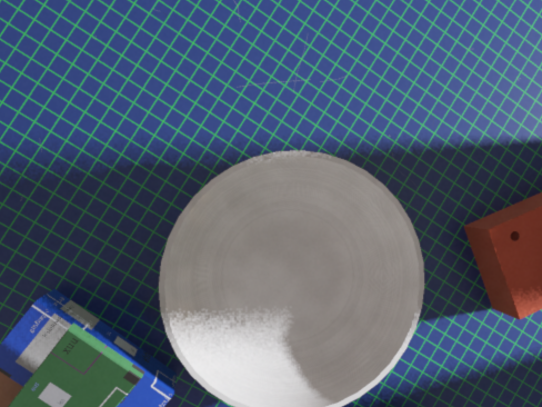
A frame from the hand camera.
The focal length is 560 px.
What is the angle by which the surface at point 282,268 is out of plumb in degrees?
90
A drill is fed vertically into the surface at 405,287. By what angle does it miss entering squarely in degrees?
60
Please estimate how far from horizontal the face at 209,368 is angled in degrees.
61
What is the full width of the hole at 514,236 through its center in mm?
6
